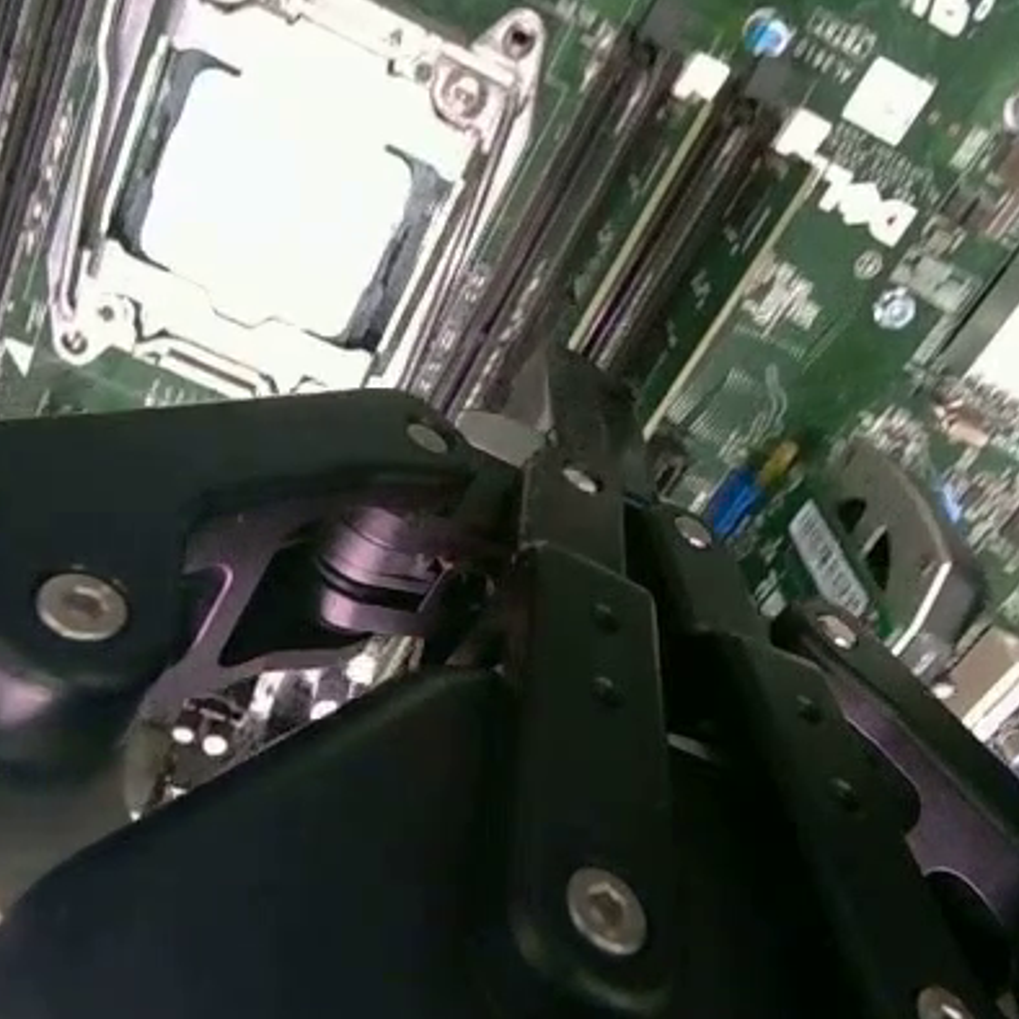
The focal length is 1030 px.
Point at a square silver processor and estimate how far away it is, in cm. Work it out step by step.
Position in the image: (296, 159)
Opposite edges: (102, 84), (468, 254)
Apparent size = √((468 − 102)² + (254 − 84)²) = 404 px
Physical size ≈ 7.4 cm
Depth = focal length × physical size / apparent size = 1030 × 7.4 / 404 = 18.9 cm
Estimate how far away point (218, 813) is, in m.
0.066
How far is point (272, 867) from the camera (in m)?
0.064
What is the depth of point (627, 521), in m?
0.132
